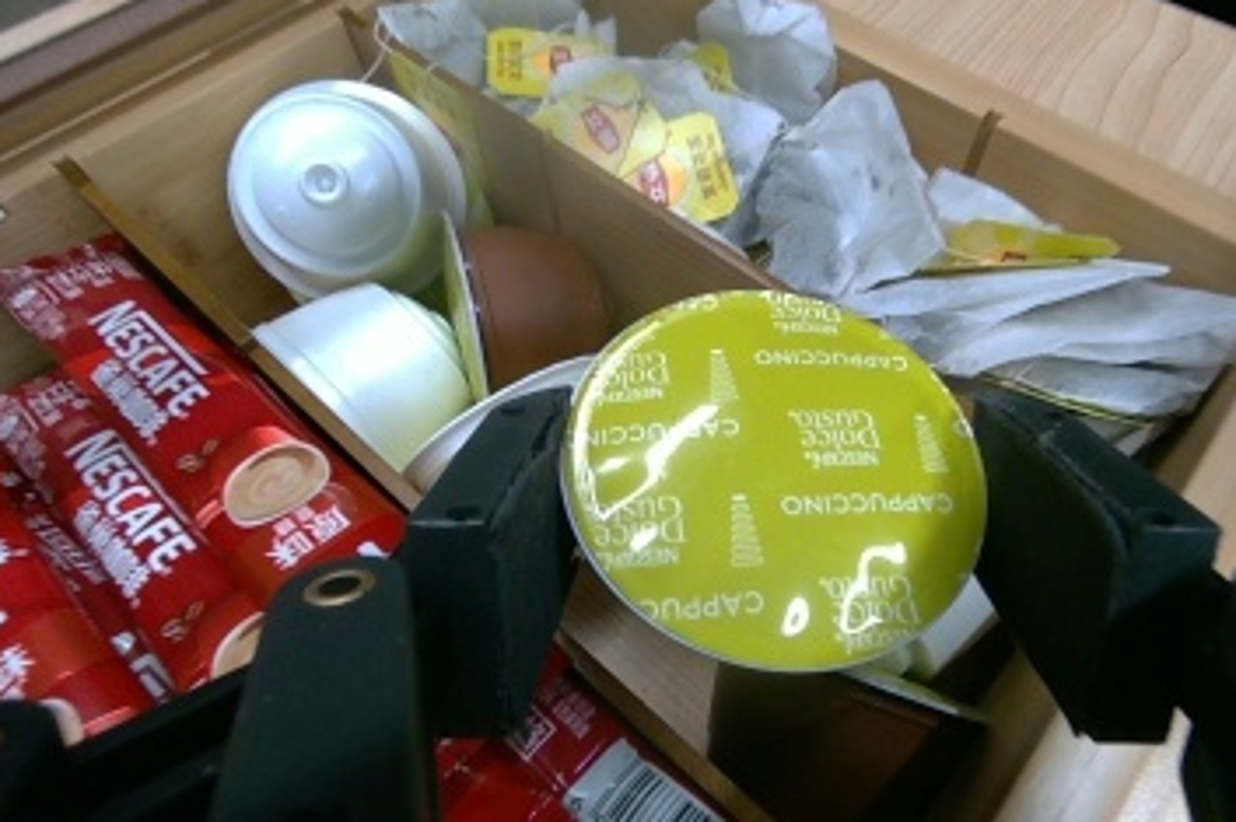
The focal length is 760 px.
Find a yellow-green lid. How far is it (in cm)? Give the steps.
Location: (775, 480)
Opposite edges: (565, 480), (982, 480)
Span in the image = 982 - 565 = 417 px
Real span ≈ 4.6 cm
Depth = focal length × real span / span in the image = 760 × 4.6 / 417 = 8.4 cm
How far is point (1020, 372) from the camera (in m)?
0.14
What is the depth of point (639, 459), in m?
0.08
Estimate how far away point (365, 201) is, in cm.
15.8
